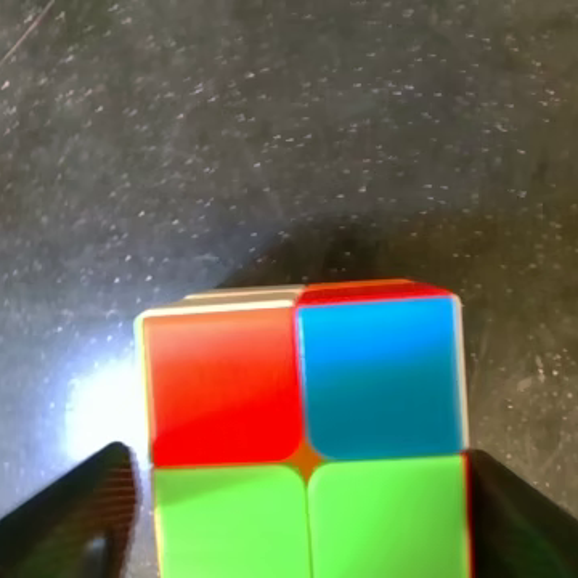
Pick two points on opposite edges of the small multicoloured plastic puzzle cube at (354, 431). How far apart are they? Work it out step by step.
Real size ≈ 5.0 cm
Opposite edges: (151, 441), (466, 427)
Apparent size = √((466 - 151)² + (441 - 427)²) = 315 px
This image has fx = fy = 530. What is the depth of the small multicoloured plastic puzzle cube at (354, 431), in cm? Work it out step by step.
Depth = focal length · real size / apparent size = 530 · 5.0 / 315 = 8.4 cm
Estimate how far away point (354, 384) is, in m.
0.082
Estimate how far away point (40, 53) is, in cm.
12.9
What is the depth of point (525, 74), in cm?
12.5
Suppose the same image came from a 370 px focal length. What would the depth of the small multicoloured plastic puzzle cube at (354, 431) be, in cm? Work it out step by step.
Depth = focal length · real size / apparent size = 370 · 5.0 / 315 = 5.9 cm
